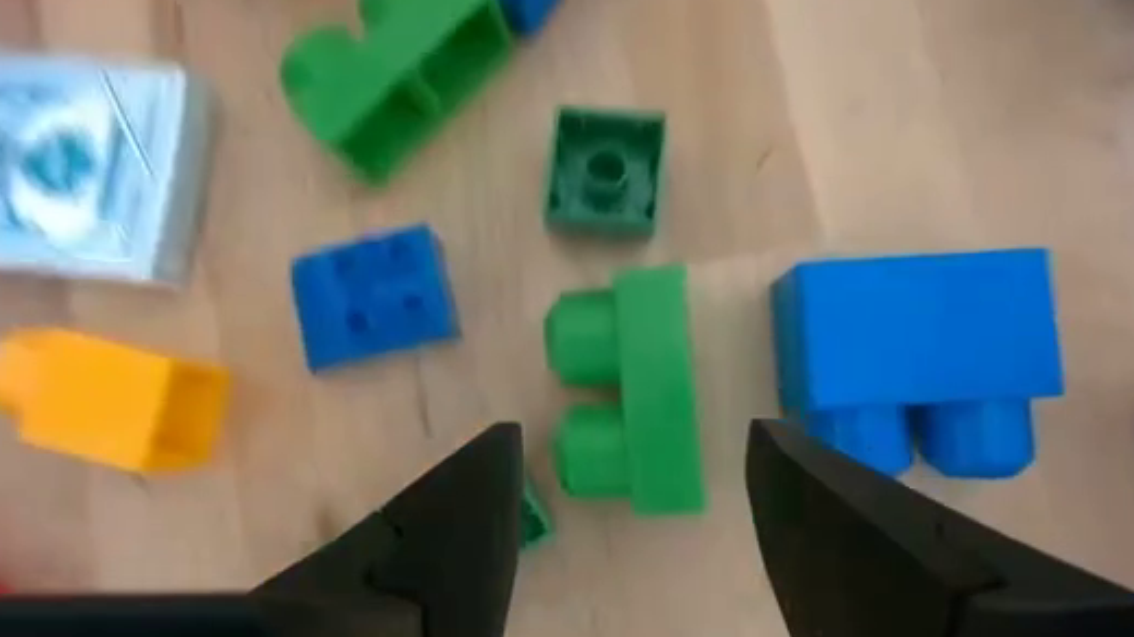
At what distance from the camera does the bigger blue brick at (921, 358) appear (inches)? That's 6.7 inches.
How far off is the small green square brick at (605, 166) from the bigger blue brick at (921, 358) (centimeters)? Estimated: 9.5 centimeters.
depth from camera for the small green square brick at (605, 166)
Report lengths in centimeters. Maybe 19.5 centimeters.
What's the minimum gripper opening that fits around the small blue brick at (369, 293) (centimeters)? It measures about 4.3 centimeters.
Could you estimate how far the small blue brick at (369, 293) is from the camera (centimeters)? I'd estimate 19.5 centimeters.
